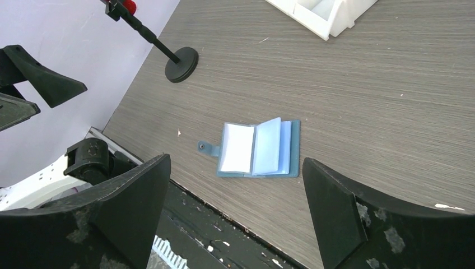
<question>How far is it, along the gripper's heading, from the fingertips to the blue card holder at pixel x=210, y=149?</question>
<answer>21.0 cm.</answer>
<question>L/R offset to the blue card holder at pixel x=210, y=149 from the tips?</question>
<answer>Left by 5.6 cm.</answer>
